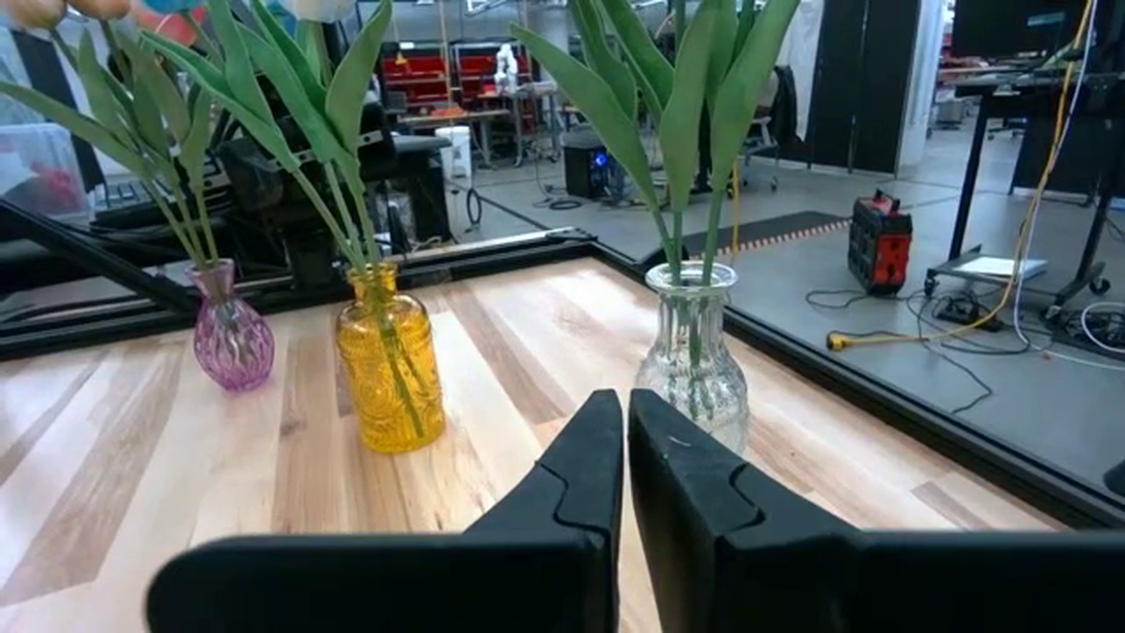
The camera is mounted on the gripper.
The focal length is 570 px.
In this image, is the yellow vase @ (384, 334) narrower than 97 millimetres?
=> Yes
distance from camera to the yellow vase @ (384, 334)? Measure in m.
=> 0.371 metres
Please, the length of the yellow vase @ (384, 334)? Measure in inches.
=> 5.0 inches
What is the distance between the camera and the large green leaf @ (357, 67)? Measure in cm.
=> 28.2 centimetres
